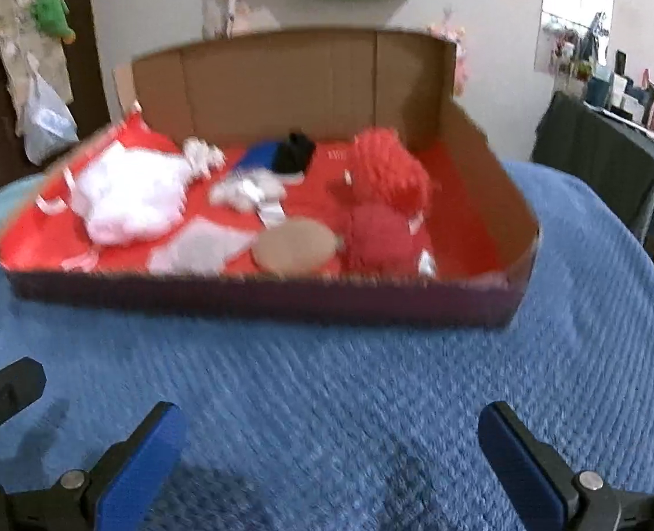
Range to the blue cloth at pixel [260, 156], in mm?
342 millimeters.
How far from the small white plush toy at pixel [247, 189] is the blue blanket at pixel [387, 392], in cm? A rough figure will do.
18 centimeters.
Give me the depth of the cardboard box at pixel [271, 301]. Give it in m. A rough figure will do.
0.18 meters.
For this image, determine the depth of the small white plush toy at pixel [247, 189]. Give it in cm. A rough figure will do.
27 centimeters.
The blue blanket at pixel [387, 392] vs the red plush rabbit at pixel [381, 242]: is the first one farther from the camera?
No.
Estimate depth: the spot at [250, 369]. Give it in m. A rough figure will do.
0.17 meters.
